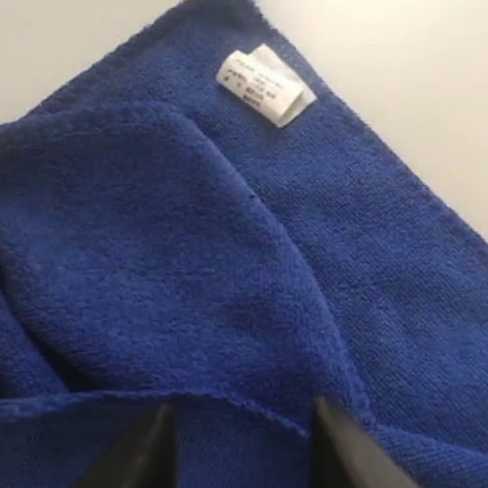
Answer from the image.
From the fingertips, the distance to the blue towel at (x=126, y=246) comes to 82 millimetres.
